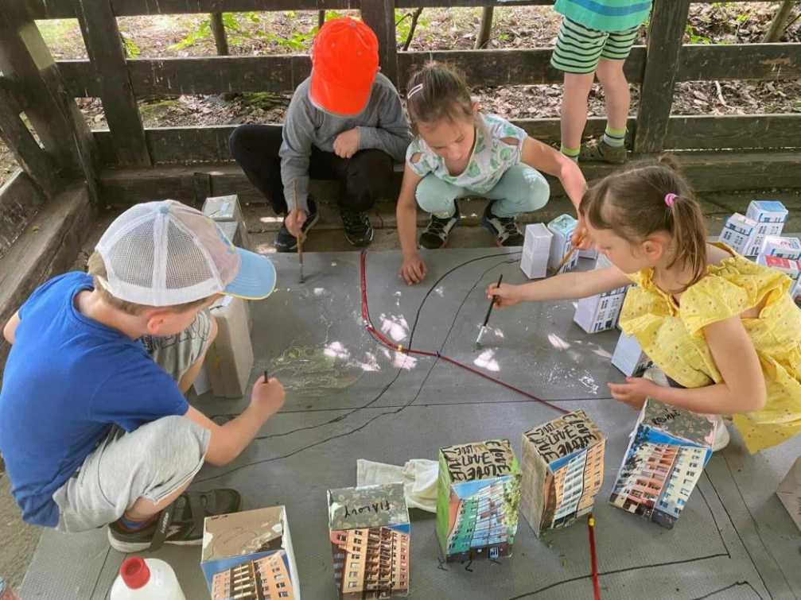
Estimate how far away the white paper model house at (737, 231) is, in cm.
237.7
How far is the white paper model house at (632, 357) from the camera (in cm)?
198.3
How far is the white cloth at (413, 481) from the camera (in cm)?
169.0
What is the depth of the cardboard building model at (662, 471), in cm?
149.7
